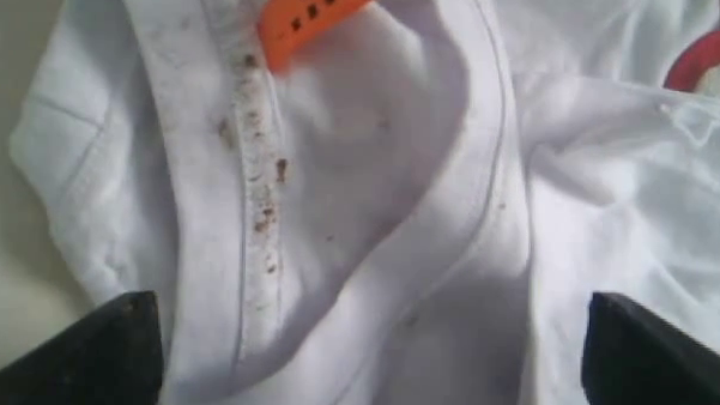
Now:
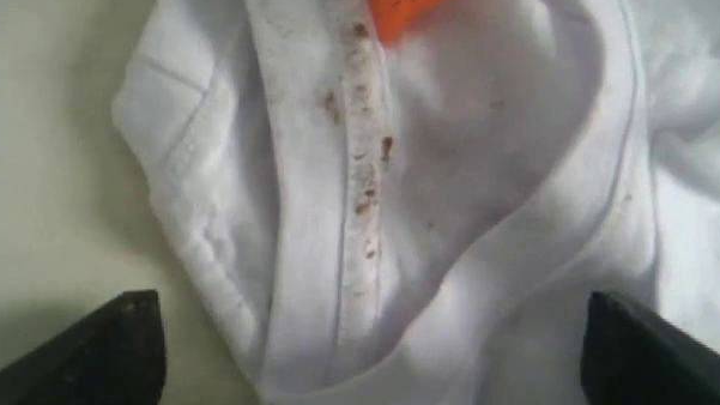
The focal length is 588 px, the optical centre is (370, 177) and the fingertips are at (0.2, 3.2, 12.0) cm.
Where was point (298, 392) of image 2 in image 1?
[201, 403]
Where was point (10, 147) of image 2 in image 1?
out of view
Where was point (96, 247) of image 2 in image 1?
[1, 277]
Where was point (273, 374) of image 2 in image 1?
[176, 388]
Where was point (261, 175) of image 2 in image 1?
[161, 202]
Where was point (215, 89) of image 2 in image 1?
[110, 123]
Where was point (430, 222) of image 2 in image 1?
[329, 236]
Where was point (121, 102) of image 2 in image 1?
[18, 141]
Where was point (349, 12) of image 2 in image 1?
[239, 44]
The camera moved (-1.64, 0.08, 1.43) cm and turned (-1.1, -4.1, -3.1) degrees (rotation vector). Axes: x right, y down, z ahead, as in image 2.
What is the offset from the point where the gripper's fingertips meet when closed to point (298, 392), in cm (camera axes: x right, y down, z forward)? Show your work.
Match in image 1: (201, 403)
Lens distortion: small
Without the rotation = (201, 403) rotated by (1.1, 4.1, 3.1) degrees = (235, 378)
Disparity in x = 235 - 298 = -63 px
Pixels from centre = 235 - 370 = -135 px
Depth = (focal length · move right - pixels from centre · move ahead) / disparity = (588 · (-1.64) - (-135) · 1.43) / (-63) = (-964.32 - (-193.05)) / (-63) = -771.27 / (-63) = 12.2 cm
Right of the camera = (x - centre x) · depth / focal length = (298 - 370) · 12.2 / 588 = -1.5 cm
Down from the camera = (y - centre y) · depth / focal length = (392 - 177) · 12.2 / 588 = 4.5 cm
From the fingertips = (right, down, depth) - fingertips = (-1.5, 4.5, 12.2) - (0.2, 3.2, 12.0) = (-1.7, 1.3, 0.2) cm
Would the fingertips close on that exact spot? maybe
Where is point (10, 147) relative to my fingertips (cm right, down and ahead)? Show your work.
Match in image 1: out of view, so can't triangulate
Depth by eye ≈ 12.5 cm
Right of the camera ≈ -7.5 cm
Down from the camera ≈ -0.6 cm
From the fingertips = (right, down, depth) - fingertips = (-7.5, -0.6, 12.5) - (0.2, 3.2, 12.0) = (-7.7, -3.8, 0.5) cm
Would the fingertips close on that exact spot? no
